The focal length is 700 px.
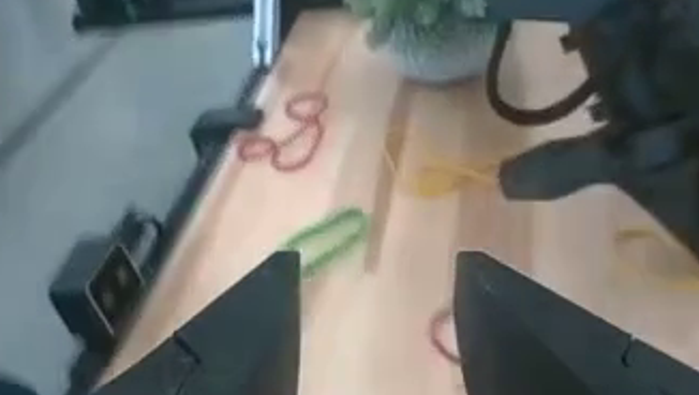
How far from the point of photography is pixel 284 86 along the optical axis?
61.7 cm

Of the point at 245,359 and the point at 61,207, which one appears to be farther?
the point at 61,207

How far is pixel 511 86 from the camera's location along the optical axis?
0.552 meters

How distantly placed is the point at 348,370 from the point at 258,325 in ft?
0.990

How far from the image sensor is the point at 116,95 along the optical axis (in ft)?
8.204

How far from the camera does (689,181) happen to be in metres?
0.348

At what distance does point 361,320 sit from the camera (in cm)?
39.5

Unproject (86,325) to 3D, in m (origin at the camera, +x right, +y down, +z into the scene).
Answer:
(-0.148, 0.072, 0.389)

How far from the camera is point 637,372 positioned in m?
0.070

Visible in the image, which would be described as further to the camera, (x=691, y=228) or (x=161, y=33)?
(x=161, y=33)

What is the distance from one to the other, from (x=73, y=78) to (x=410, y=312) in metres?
2.614

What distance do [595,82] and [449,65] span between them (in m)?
0.183

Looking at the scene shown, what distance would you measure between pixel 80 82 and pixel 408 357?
2.563 metres

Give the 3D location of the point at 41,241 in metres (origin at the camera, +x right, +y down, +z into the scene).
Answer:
(-0.852, 0.121, 1.887)

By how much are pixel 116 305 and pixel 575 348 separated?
367 millimetres

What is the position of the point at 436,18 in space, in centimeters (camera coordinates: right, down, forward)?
(6.2, -12.9, 49.7)

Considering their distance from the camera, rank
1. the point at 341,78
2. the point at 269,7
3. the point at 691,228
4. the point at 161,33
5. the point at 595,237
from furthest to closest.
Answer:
the point at 161,33 > the point at 269,7 > the point at 341,78 > the point at 595,237 > the point at 691,228

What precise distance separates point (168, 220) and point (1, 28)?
331.3 centimetres

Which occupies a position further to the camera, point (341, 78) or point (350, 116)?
point (341, 78)

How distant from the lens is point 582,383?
0.069 meters

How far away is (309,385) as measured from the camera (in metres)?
0.367

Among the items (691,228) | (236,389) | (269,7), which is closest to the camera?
(236,389)

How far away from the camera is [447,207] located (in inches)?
17.97
